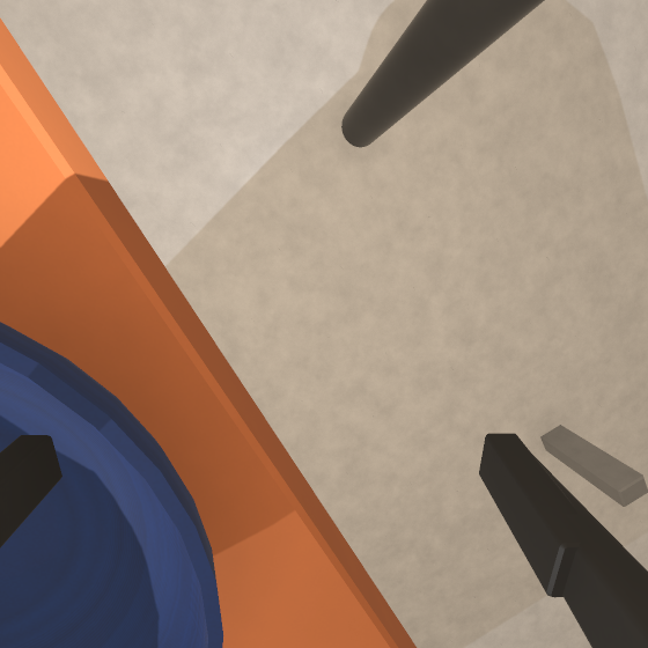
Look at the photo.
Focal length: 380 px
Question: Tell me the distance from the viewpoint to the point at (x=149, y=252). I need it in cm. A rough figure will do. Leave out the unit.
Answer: 12

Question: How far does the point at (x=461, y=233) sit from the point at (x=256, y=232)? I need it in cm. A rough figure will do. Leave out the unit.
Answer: 53

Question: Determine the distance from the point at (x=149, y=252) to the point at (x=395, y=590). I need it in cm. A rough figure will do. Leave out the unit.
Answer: 143

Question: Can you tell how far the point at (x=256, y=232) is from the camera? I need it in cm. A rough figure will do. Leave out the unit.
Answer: 92

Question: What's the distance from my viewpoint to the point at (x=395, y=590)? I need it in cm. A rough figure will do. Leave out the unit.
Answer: 122

